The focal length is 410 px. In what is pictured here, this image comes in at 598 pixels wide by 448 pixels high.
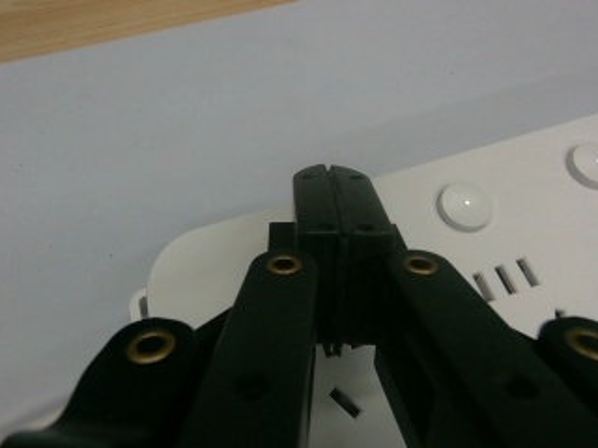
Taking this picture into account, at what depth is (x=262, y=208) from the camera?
0.150 m

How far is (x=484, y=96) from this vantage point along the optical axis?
0.172 meters

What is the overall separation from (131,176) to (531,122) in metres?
0.162

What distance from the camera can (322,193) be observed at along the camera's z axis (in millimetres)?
97

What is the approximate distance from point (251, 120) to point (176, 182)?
4.0 cm

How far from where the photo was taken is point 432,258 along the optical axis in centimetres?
7.8

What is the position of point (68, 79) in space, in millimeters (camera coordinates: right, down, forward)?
(-103, -64, 178)

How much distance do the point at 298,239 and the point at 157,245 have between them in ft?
0.259

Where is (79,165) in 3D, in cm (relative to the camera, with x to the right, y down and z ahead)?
(-8.7, -2.3, 15.9)

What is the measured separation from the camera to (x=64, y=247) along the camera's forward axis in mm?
143

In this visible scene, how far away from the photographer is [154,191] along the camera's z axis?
6.03 inches

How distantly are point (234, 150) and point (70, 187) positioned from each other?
0.212ft

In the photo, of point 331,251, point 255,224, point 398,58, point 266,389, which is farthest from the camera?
point 398,58

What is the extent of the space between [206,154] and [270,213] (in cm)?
6.9

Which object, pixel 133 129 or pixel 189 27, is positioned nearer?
pixel 133 129

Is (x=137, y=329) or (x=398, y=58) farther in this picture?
(x=398, y=58)

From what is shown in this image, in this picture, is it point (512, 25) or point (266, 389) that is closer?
point (266, 389)

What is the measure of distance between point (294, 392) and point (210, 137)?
0.132 metres

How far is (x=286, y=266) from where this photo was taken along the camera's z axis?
7.8 cm

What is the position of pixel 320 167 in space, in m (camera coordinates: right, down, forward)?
(0.006, -0.016, 0.114)

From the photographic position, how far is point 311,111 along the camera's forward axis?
0.169m

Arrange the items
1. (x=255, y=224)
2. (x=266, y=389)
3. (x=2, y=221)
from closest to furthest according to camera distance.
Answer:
(x=266, y=389), (x=255, y=224), (x=2, y=221)

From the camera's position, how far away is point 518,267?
10.4cm
